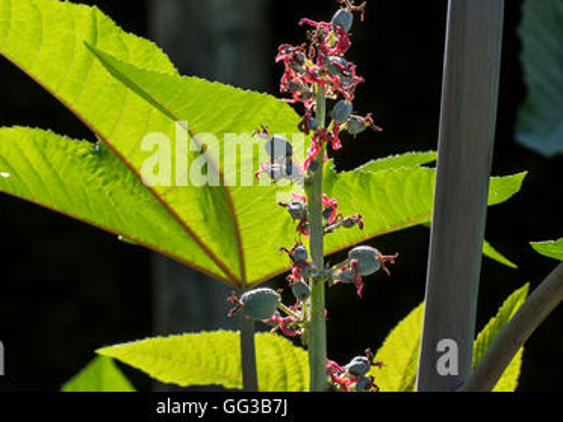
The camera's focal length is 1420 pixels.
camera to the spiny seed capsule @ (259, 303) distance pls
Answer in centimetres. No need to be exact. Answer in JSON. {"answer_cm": 56}
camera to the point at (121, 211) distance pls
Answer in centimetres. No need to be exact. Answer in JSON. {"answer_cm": 70}
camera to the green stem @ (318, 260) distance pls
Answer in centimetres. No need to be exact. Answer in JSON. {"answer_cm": 54}
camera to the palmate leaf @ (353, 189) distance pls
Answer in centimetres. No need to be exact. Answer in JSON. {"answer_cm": 65}
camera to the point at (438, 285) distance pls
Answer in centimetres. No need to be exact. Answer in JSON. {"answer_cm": 53}
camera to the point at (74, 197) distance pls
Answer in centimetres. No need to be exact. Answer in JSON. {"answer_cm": 69}
